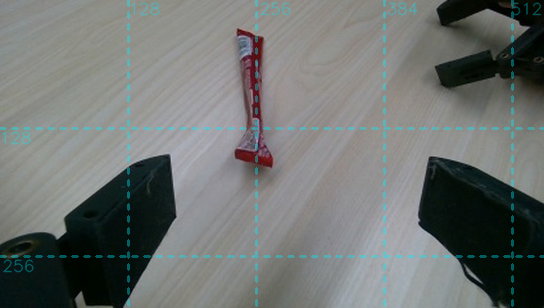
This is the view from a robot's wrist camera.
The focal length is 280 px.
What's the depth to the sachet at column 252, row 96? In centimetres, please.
approximately 20.7 cm
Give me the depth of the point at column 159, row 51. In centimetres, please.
approximately 25.7 cm
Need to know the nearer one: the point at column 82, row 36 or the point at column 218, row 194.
the point at column 218, row 194
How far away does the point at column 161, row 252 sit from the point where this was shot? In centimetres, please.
approximately 17.2 cm
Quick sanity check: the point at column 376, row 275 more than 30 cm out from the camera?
no
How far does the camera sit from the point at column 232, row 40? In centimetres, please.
approximately 27.0 cm
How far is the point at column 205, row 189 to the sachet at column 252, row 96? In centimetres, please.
approximately 7.5 cm
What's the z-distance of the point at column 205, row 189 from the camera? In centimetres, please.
approximately 19.5 cm
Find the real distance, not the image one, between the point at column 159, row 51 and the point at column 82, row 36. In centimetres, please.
approximately 7.6 cm
